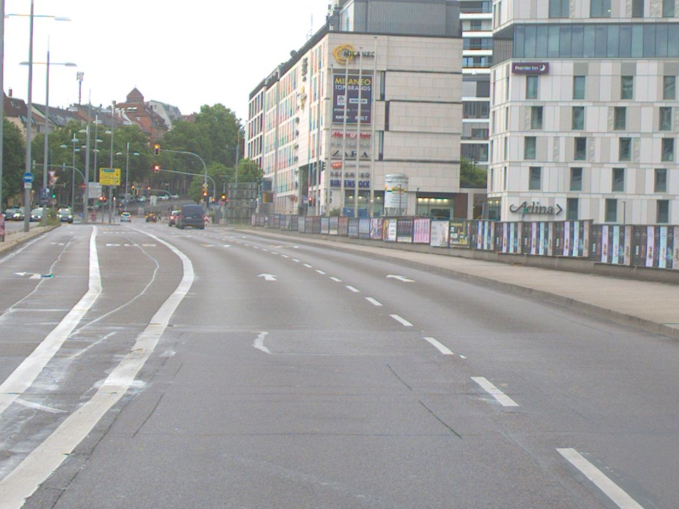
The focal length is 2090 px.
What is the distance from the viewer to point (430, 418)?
1535 centimetres

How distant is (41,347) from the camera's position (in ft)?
73.1

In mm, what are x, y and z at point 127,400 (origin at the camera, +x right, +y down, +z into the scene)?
(-1658, 1137, 16376)

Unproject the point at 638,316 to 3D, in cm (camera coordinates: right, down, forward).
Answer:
(430, 88, 3003)

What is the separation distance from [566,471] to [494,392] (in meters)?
5.24

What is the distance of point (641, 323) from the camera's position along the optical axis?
28.9 metres

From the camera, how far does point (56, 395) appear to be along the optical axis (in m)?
17.0

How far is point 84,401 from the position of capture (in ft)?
54.2

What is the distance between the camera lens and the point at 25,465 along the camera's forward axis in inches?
487

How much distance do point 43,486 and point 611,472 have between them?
130 inches

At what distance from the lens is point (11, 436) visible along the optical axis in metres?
14.0

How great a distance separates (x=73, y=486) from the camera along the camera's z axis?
11.4 metres

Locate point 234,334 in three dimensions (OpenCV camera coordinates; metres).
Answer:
(-1.25, 0.95, 25.10)

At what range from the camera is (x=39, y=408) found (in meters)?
16.3
